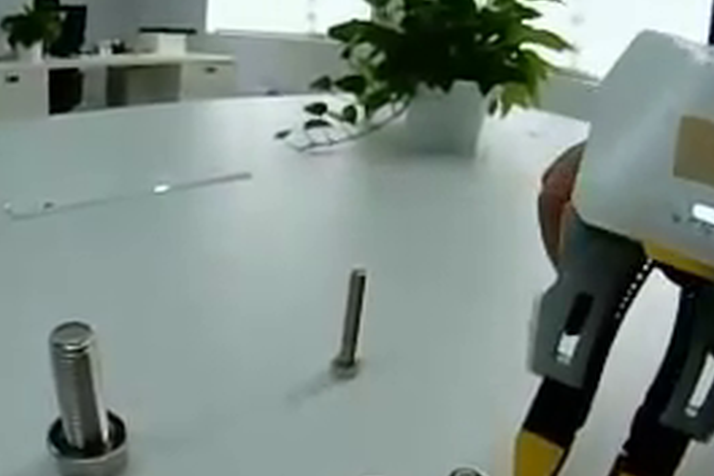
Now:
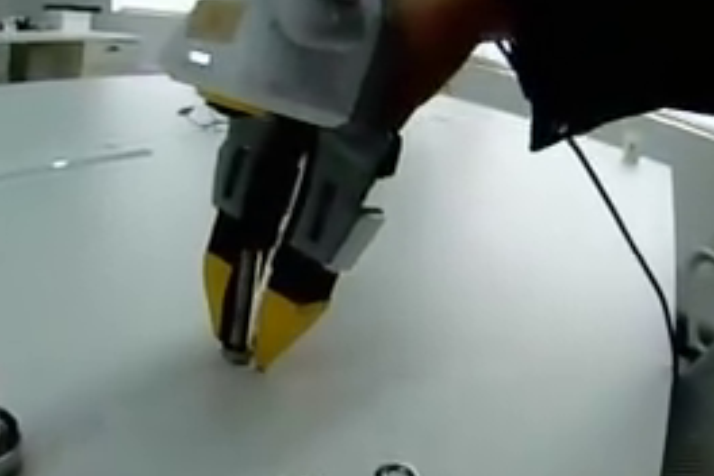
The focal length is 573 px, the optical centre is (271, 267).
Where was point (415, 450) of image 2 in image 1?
[487, 456]
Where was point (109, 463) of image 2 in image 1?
[206, 463]
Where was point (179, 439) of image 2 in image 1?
[271, 443]
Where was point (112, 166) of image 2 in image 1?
[212, 189]
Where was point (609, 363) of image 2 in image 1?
hidden
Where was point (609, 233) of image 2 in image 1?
hidden
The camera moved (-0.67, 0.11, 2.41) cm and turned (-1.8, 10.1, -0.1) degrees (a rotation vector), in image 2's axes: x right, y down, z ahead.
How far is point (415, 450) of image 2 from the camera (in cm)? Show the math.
Match in image 1: (487, 456)
Lens distortion: too large to triangulate
Estimated depth ~ 24.7 cm
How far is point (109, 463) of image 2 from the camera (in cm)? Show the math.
Match in image 1: (206, 463)
Lens distortion: too large to triangulate
Estimated depth ~ 21.4 cm
